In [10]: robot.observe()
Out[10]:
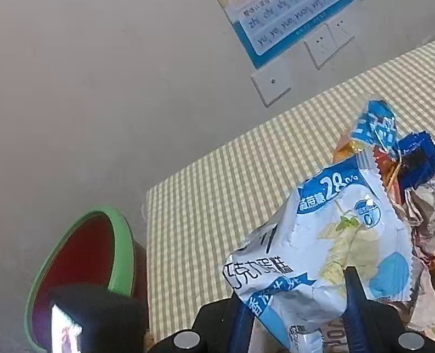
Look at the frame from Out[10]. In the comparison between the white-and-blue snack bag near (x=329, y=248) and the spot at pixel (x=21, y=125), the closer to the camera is the white-and-blue snack bag near (x=329, y=248).
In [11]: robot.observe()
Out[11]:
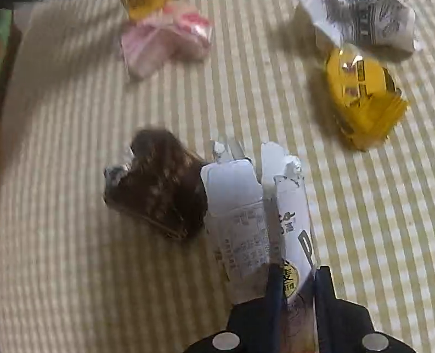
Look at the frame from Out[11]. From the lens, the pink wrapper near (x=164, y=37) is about 22.1 centimetres away.
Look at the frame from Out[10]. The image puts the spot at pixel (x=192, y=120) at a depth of 73.3 centimetres.
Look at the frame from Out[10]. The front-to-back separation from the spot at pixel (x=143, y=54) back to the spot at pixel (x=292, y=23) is 11.8 centimetres.
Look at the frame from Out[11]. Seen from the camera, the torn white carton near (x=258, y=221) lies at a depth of 11.8 centimetres.
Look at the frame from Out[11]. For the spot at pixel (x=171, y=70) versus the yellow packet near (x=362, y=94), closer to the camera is the yellow packet near (x=362, y=94).
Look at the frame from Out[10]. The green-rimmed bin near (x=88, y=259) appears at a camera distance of 56.7 centimetres.
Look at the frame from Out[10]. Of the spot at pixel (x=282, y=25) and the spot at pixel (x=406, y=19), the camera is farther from the spot at pixel (x=406, y=19).
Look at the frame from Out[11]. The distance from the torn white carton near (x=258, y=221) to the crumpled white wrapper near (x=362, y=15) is 14.5 centimetres.
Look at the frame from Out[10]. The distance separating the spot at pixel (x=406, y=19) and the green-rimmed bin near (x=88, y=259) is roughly 114.4 centimetres.
